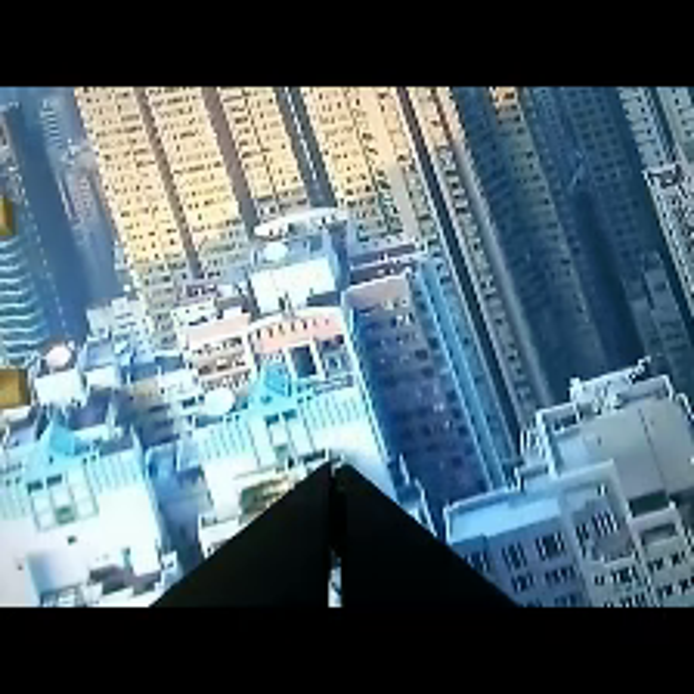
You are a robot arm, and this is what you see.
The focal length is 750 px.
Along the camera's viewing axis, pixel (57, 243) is 40.7 centimeters out.
